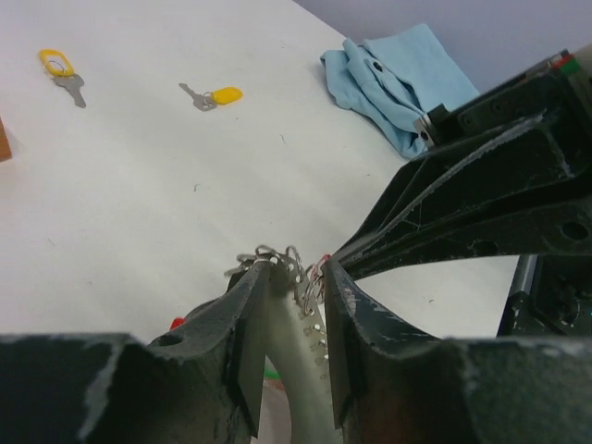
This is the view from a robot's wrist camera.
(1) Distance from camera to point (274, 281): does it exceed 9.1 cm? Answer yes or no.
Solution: Yes
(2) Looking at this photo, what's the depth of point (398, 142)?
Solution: 49.1 cm
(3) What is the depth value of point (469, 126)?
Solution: 14.8 cm
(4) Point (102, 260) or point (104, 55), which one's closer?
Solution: Point (102, 260)
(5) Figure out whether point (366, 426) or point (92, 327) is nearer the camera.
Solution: Point (366, 426)
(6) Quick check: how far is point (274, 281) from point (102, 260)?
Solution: 15.1 cm
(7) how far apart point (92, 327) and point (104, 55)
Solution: 32.5 cm
